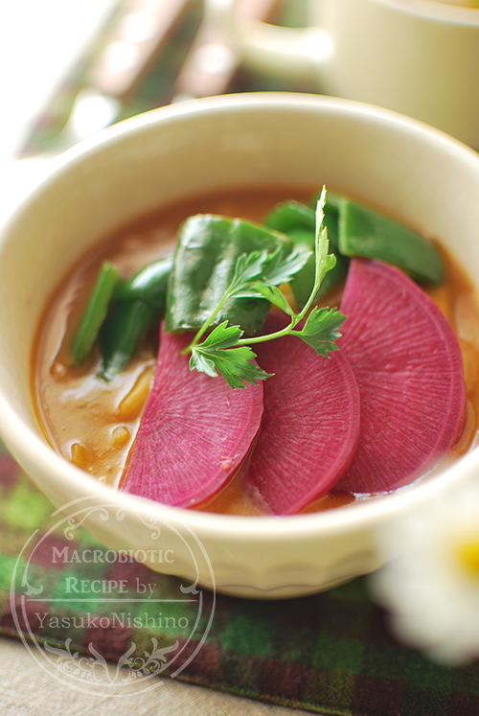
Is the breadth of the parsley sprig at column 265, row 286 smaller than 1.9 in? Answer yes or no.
Yes.
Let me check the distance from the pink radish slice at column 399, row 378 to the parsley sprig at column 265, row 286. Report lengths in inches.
1.5
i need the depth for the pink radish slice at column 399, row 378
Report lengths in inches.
9.2
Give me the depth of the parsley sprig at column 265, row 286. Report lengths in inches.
9.0
